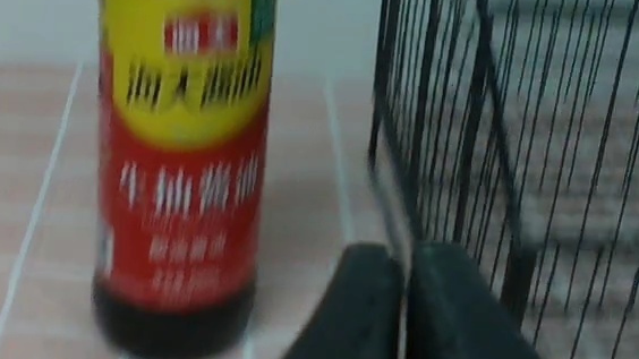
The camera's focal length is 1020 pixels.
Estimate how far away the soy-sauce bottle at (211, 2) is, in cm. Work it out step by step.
Actual span ≈ 5.8 cm
Edges: (99, 1), (277, 3)
Apparent span = √((277 − 99)² + (3 − 1)²) = 178 px
Distance from the camera = focal length × actual span ÷ apparent span = 1020 × 5.8 ÷ 178 = 33.2 cm
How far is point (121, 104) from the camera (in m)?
0.347
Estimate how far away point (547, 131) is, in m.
0.622
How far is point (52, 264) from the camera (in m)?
0.469
